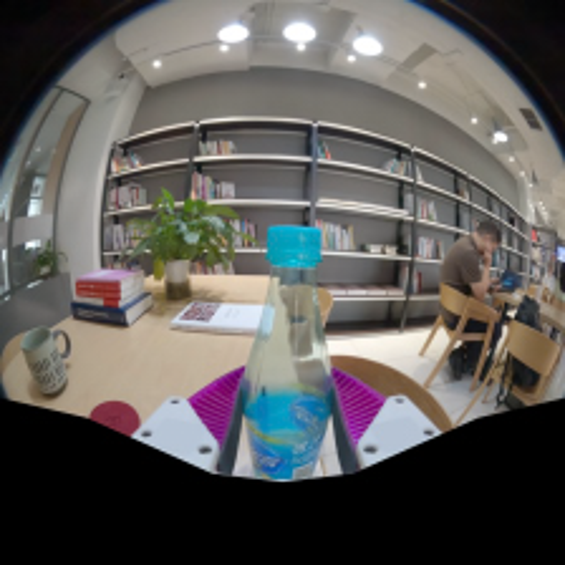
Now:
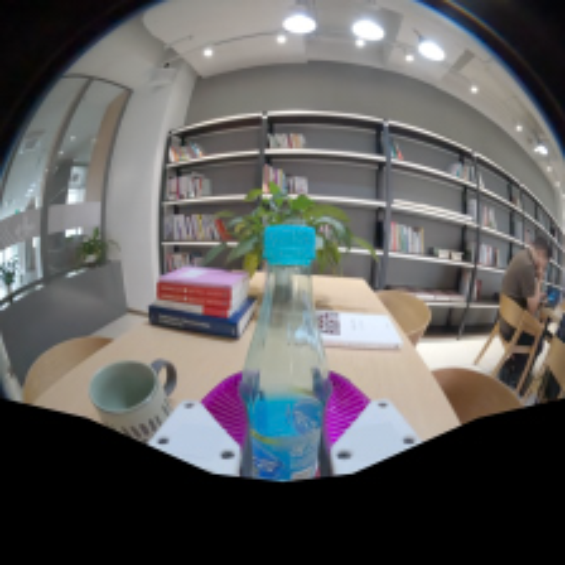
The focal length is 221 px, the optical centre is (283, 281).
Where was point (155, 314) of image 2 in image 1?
[75, 308]
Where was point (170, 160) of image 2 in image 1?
[112, 170]
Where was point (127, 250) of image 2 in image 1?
[74, 262]
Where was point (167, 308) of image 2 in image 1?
[82, 303]
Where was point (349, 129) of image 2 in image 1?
[279, 133]
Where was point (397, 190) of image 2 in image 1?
[325, 190]
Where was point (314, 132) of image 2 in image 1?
[244, 138]
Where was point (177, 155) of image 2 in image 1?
[119, 165]
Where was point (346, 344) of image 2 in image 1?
[212, 329]
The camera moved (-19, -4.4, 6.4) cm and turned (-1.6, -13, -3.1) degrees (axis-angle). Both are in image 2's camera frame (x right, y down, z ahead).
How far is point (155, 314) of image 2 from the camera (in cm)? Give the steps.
Same point in image 1: (75, 308)
Lens distortion: too large to triangulate
Depth by eye ≈ 48.2 cm
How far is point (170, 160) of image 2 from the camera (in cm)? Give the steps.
Same point in image 1: (112, 170)
Lens distortion: too large to triangulate
Depth by eye ≈ 183.8 cm
